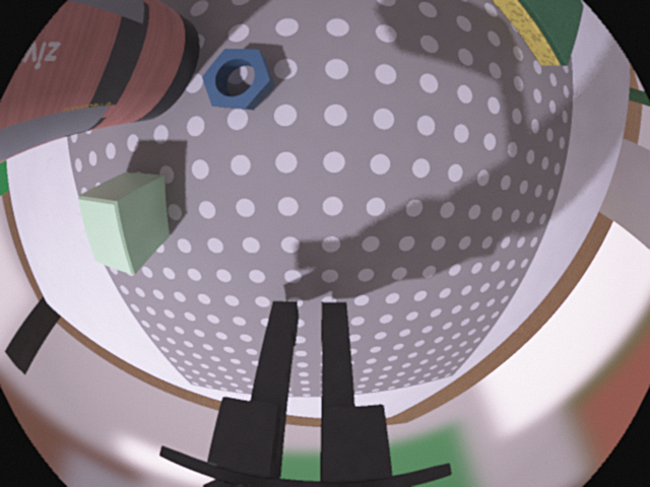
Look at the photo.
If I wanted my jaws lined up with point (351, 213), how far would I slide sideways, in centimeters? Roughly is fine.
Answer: That's 2 cm right.
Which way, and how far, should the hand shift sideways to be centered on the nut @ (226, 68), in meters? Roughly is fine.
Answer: 0.03 m left, more or less.
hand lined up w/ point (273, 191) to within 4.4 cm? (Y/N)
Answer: N.
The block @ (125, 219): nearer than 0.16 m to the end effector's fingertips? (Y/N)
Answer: Y.
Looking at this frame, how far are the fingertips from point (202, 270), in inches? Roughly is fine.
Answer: I'd put it at 3 in.
